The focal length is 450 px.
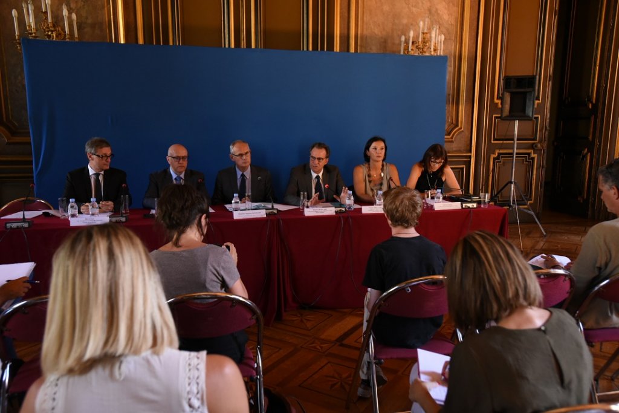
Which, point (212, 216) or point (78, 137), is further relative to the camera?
point (78, 137)

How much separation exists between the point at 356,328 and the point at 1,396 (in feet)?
6.26

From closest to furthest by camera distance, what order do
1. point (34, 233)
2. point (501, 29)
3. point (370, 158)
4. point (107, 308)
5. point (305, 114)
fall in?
point (107, 308) < point (34, 233) < point (370, 158) < point (305, 114) < point (501, 29)

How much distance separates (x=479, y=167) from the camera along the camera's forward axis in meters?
5.74

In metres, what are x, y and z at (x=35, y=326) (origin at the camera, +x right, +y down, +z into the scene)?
(-0.86, 0.38, 1.41)

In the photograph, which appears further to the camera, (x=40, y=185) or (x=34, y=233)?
(x=40, y=185)

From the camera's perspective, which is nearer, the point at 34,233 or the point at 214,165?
the point at 34,233

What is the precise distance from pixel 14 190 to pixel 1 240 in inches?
94.6

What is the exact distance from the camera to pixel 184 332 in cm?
146

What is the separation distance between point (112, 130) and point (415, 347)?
3.42 meters

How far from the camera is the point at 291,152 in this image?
452 centimetres

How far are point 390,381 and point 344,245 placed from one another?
96cm

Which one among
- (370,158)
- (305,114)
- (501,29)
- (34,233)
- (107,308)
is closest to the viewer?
(107,308)

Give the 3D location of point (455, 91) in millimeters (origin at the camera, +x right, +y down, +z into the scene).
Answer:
(1815, -1428, 5555)

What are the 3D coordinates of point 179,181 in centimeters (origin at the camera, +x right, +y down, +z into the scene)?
(-101, -19, 348)

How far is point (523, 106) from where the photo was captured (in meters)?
5.10

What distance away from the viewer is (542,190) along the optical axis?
19.6 feet

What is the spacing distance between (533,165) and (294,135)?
3.38m

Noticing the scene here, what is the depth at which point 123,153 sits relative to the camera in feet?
13.4

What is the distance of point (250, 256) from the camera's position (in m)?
2.79

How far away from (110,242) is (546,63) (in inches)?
243

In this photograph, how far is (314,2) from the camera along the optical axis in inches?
192

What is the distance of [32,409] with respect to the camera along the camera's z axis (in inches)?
31.6
